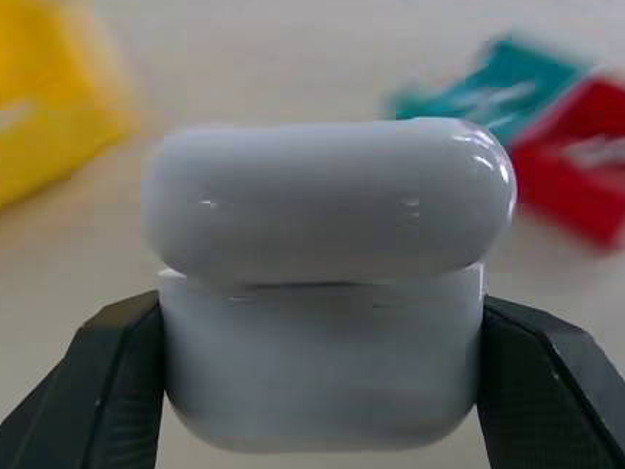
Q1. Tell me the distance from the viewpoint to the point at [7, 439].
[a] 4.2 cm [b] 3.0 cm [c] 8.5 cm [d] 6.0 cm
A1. d

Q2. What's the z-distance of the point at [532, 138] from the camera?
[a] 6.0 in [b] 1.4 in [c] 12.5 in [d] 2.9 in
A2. c

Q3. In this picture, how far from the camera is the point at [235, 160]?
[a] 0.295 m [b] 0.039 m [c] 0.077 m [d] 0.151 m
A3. c

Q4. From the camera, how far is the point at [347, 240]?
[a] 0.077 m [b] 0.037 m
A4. a

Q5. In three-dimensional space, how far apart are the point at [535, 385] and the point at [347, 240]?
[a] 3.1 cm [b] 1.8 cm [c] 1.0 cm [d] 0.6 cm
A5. a

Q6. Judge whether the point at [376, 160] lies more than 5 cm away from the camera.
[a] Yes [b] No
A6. a

